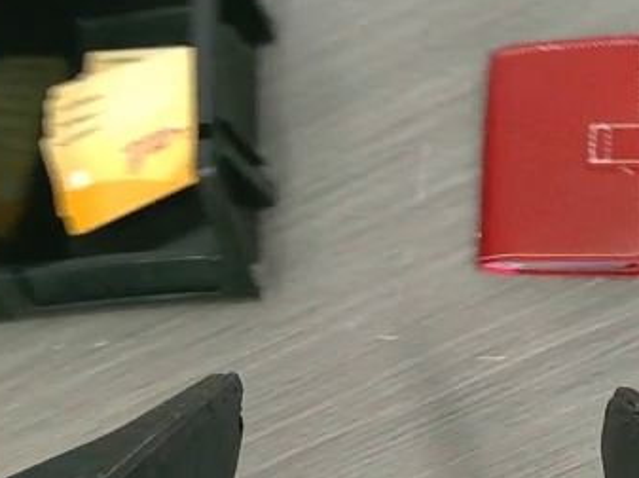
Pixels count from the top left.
Depth reading at the surface at (255, 389)?
Options: 158 millimeters | 1630 millimeters | 749 millimeters | 344 millimeters
Answer: 344 millimeters
How much farther from the viewer is the surface at (317, 52) than the surface at (490, 198)?
Options: 96 millimeters | 64 millimeters | 43 millimeters
Answer: 64 millimeters
Estimate the real-world distance between the surface at (366, 55) and the surface at (317, 52).
Options: 26 millimeters | 52 millimeters
Answer: 26 millimeters
